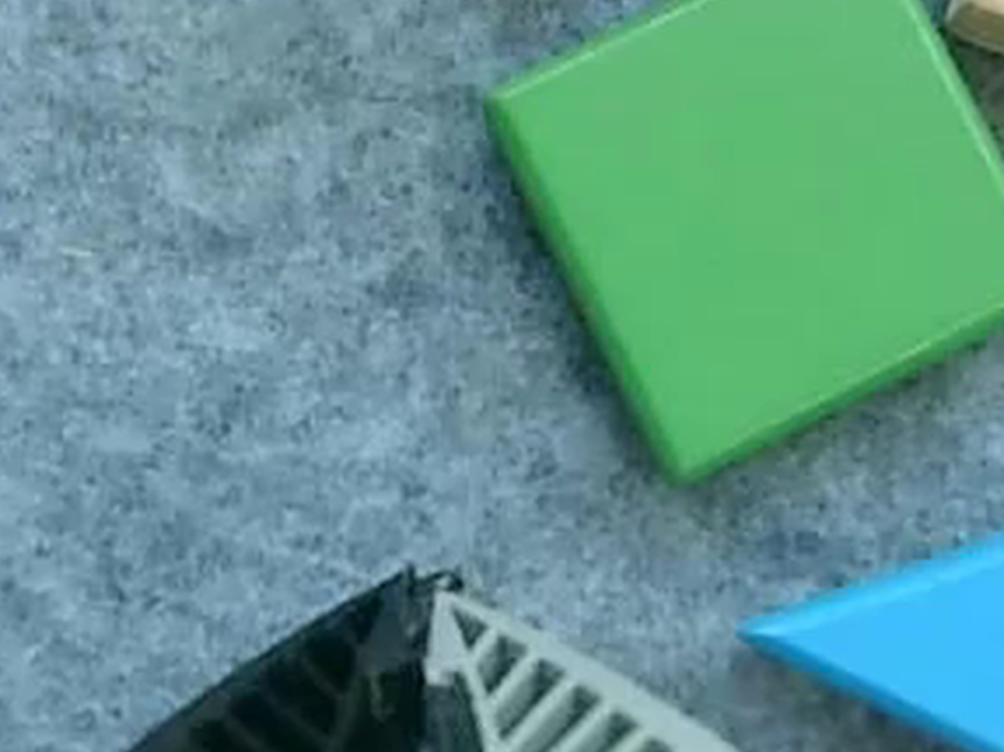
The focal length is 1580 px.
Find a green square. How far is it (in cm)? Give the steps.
Position in the image: (771, 190)
Edges: (578, 293), (969, 98)
Apparent span = sqrt((969 - 578)**2 + (293 - 98)**2) = 437 px
Actual span ~ 3.5 cm
Distance from the camera = focal length * actual span / apparent span = 1580 * 3.5 / 437 = 12.7 cm
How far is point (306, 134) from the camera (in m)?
0.137
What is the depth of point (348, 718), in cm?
11.1
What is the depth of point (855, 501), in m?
0.133
